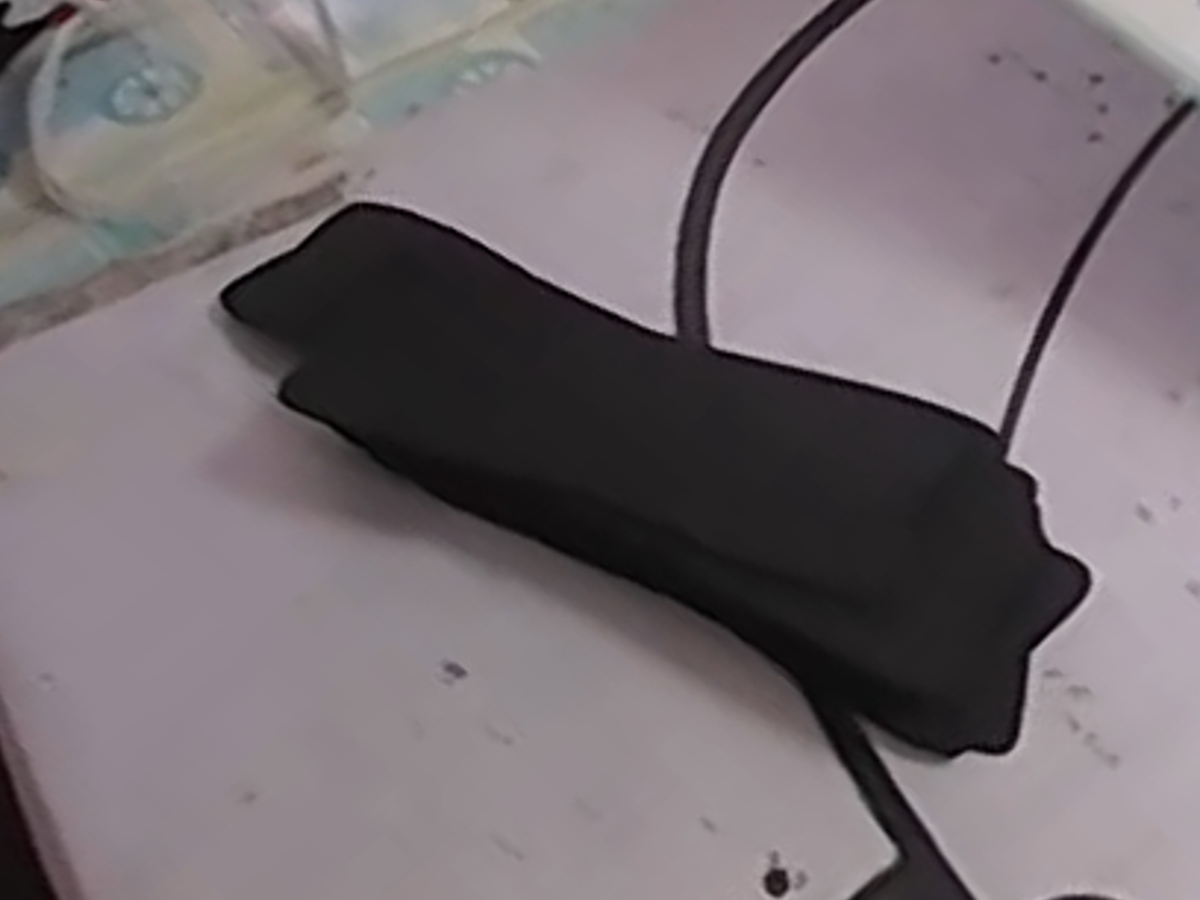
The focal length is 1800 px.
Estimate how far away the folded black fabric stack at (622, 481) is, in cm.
55.2
